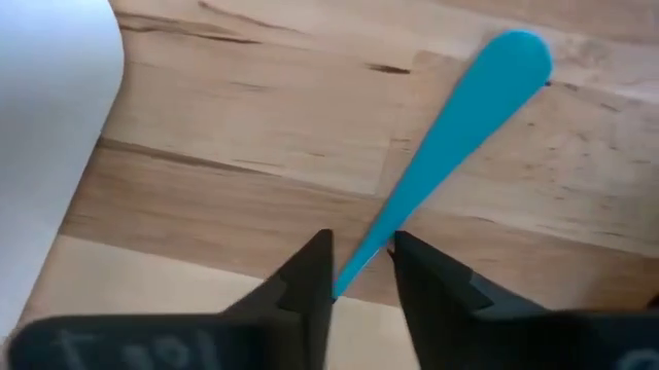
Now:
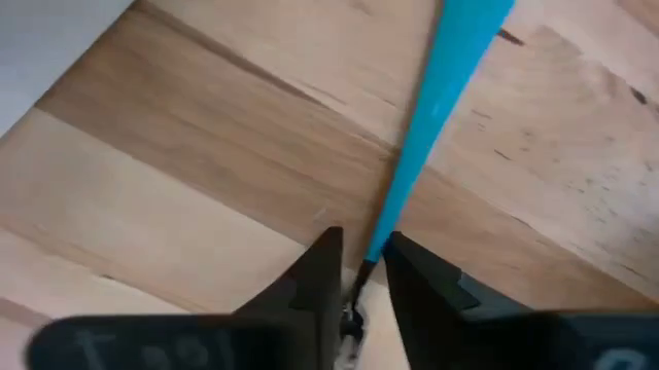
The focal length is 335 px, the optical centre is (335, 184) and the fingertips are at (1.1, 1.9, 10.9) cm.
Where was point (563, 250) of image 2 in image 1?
[535, 233]
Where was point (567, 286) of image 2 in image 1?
[555, 263]
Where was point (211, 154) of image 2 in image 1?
[195, 234]
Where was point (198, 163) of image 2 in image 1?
[188, 244]
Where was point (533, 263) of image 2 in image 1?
[510, 252]
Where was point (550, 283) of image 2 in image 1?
[535, 265]
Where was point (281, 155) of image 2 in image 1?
[249, 220]
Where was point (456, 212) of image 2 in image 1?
[418, 227]
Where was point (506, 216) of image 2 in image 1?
[467, 219]
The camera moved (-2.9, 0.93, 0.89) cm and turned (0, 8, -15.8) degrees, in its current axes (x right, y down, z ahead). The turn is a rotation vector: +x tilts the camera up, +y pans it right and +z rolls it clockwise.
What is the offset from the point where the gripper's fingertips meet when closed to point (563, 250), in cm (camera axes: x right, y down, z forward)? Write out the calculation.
Match in image 1: (535, 233)
Lens distortion: small
Without the rotation = (535, 233) rotated by (0, -8, 15.8) degrees = (458, 273)
Parallax in x = 458 - 563 = -105 px
Pixels from centre = 458 - 335 = 123 px
Depth = (focal length * move right - pixels from centre * move ahead) / parallax = (335 * (-2.9) - 123 * 0.89) / (-105) = (-971.5 - 109.47) / (-105) = -1080.97 / (-105) = 10.3 cm
Right of the camera = (x - centre x) * depth / focal length = (563 - 335) * 10.3 / 335 = 7.0 cm
Down from the camera = (y - centre y) * depth / focal length = (250 - 184) * 10.3 / 335 = 2.0 cm
Offset = (right, down, depth) - fingertips = (7.0, 2.0, 10.3) - (1.1, 1.9, 10.9) = (5.9, 0.1, -0.6) cm
Would the fingertips close on that exact spot? no
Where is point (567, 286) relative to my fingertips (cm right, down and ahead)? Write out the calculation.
Match in image 1: (555, 263)
Lens distortion: small
Without the rotation = (555, 263) rotated by (0, -8, 15.8) degrees = (467, 304)
Parallax in x = 467 - 567 = -100 px
Pixels from centre = 467 - 335 = 132 px
Depth = (focal length * move right - pixels from centre * move ahead) / parallax = (335 * (-2.9) - 132 * 0.89) / (-100) = (-971.5 - 117.48) / (-100) = -1088.98 / (-100) = 10.9 cm
Right of the camera = (x - centre x) * depth / focal length = (567 - 335) * 10.9 / 335 = 7.5 cm
Down from the camera = (y - centre y) * depth / focal length = (286 - 184) * 10.9 / 335 = 3.3 cm
Offset = (right, down, depth) - fingertips = (7.5, 3.3, 10.9) - (1.1, 1.9, 10.9) = (6.4, 1.4, 0.0) cm
Would the fingertips close on that exact spot? no
